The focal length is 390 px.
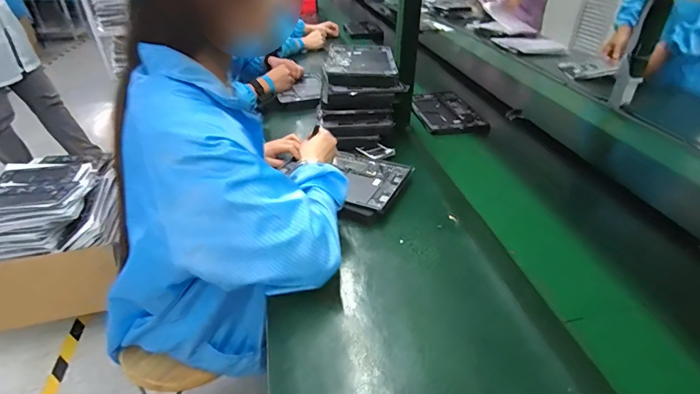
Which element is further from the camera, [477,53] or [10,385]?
[477,53]

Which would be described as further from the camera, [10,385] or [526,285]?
[10,385]

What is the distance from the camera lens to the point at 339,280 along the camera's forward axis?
59.5 centimetres

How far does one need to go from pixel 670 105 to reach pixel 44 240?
7.085ft

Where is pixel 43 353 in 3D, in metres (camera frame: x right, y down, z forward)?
(-1.032, 0.527, 1.341)

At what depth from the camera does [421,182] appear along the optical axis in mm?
807

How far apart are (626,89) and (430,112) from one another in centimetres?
57.8

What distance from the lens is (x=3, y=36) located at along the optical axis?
5.649 ft

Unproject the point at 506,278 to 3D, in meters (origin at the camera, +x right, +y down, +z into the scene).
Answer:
(0.240, 0.125, 0.595)

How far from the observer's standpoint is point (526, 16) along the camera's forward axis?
2.190 metres

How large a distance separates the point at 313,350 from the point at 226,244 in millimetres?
178

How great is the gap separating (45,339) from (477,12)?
2601 millimetres

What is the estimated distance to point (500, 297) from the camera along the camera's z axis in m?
0.565

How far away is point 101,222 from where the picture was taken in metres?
1.310

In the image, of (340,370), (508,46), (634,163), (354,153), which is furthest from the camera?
(508,46)

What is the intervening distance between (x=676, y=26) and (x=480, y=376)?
1412mm

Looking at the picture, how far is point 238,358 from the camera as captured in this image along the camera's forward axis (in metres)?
0.719

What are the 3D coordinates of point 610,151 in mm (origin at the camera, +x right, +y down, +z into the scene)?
(1027, -178, 1530)

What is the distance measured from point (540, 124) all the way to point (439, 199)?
153.0 cm

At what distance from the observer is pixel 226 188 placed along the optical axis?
1.620ft

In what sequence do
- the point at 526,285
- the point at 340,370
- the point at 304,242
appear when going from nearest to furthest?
the point at 340,370
the point at 304,242
the point at 526,285

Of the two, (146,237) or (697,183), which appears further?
(697,183)

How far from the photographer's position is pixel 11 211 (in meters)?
1.267
